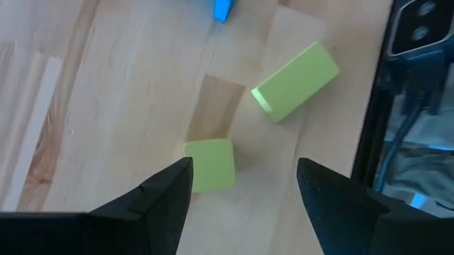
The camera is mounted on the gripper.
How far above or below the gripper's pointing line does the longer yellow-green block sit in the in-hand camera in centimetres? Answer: up by 3.2 cm
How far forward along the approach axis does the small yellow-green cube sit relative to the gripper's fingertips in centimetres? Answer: 2.9 cm
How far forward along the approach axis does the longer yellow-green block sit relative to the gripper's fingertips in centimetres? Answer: 6.5 cm
